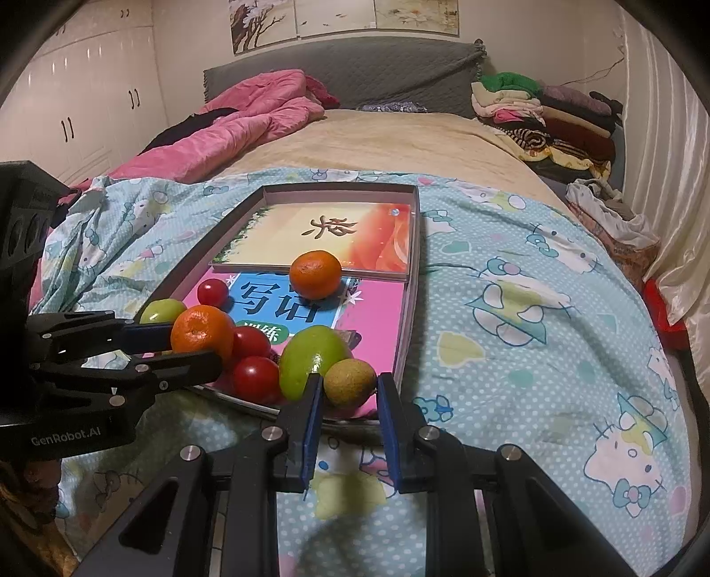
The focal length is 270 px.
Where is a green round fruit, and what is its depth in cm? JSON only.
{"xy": [314, 349], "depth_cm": 14.3}
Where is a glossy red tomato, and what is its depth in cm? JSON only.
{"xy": [255, 375], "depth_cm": 14.2}
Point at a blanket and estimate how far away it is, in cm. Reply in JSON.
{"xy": [536, 347], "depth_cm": 17.5}
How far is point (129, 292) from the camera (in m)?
0.26
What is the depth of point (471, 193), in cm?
35.9
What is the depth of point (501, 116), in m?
1.00
